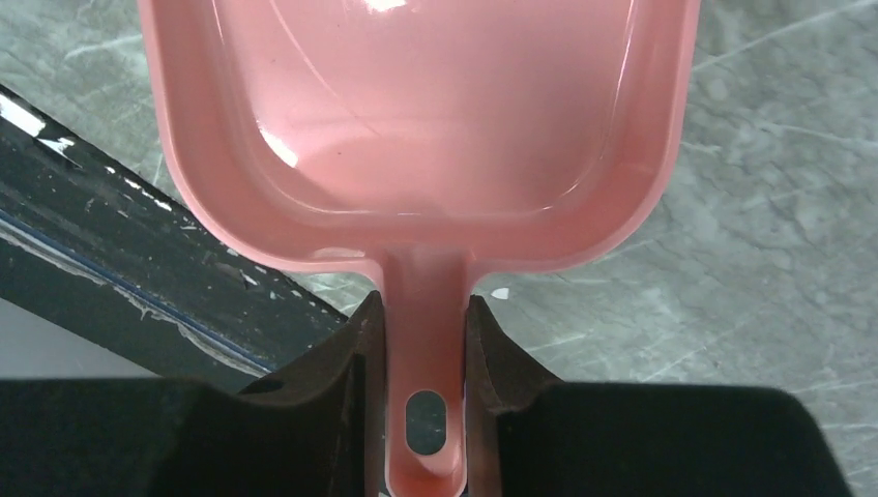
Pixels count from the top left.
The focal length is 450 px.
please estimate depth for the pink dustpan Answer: 14.5 centimetres.
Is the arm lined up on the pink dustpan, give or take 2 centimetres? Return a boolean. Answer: False
